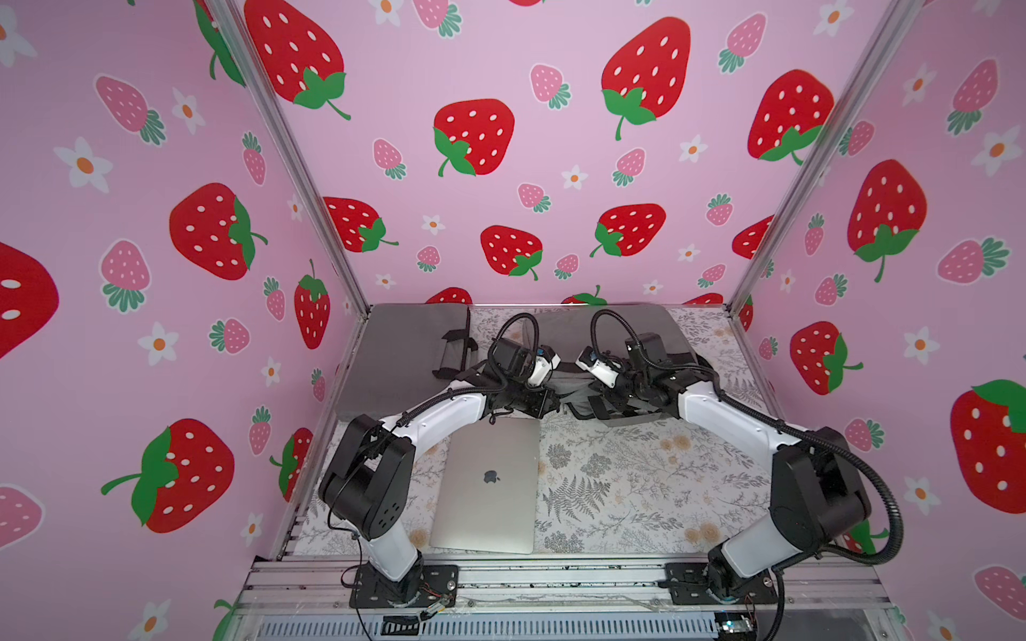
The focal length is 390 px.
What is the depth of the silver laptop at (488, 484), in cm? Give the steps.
Opposite edges: (439, 481), (537, 487)
Real size ≈ 22.4 cm
Size in the image = √((537 - 439)² + (487 - 481)²) = 98 px
Depth = focal length × real size / size in the image = 390 × 22.4 / 98 = 89.1 cm
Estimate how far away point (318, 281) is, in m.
1.032
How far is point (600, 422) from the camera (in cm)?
89.3
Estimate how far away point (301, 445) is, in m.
0.950
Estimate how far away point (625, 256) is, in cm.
113.1
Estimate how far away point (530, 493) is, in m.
0.871
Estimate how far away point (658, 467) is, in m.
0.911
